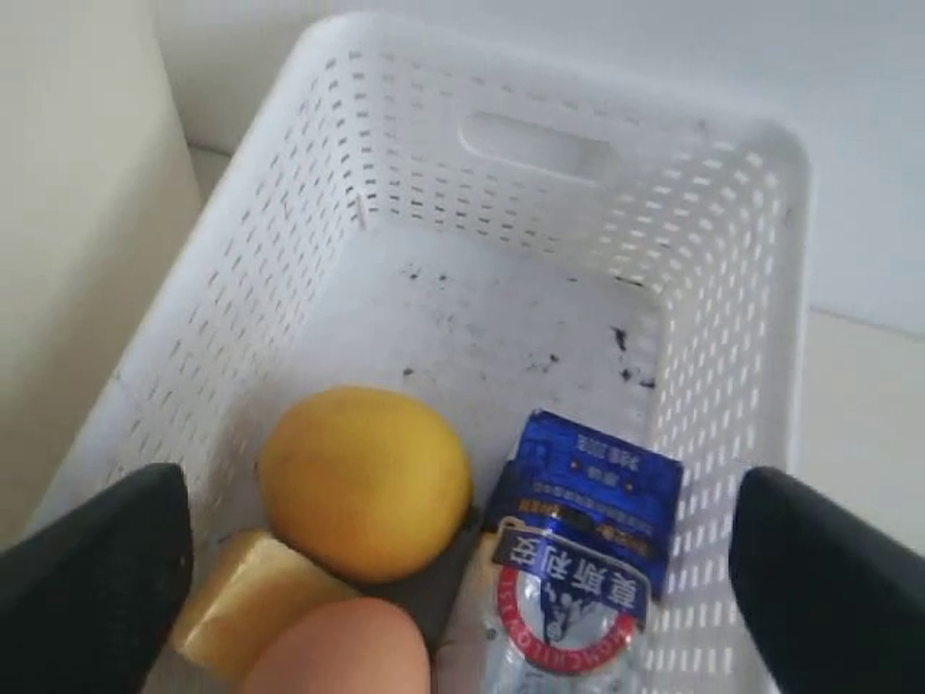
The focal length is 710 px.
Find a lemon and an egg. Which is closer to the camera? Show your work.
Lemon: pixel (364, 482), depth ≈ 18.4 cm
Egg: pixel (340, 652), depth ≈ 15.9 cm
Depths: 15.9 < 18.4
Closer: egg
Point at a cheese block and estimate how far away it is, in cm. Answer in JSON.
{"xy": [239, 593], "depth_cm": 17.5}
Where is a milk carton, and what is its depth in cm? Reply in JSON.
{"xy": [571, 580], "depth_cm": 17.9}
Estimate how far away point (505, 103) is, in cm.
21.7
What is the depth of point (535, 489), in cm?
18.9
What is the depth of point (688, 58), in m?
0.194
